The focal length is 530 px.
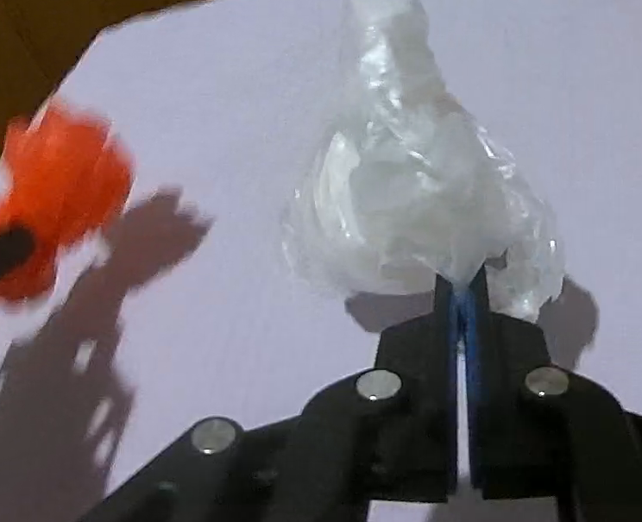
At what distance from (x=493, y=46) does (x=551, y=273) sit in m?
0.188

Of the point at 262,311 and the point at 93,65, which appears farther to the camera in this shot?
the point at 93,65

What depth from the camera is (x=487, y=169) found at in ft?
0.381

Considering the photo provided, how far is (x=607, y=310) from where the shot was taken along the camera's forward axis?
16.5cm

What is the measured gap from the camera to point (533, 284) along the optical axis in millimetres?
123

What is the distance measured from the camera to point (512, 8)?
27.5cm

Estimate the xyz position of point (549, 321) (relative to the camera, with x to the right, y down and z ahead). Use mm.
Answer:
(78, 23, 173)

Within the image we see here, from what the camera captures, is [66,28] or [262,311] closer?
[262,311]

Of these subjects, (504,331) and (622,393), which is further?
(622,393)

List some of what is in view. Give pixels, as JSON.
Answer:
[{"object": "clear bag", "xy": [411, 191]}]

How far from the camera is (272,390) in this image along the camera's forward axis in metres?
0.208

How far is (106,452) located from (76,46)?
5.069 ft

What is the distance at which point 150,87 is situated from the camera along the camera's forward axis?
1.303ft

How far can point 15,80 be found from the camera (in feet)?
4.613

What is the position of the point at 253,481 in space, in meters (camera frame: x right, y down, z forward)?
(-0.012, 0.033, 0.074)

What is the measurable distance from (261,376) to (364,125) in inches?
4.92

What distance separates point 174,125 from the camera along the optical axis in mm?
348

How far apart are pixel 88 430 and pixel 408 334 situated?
0.670 feet
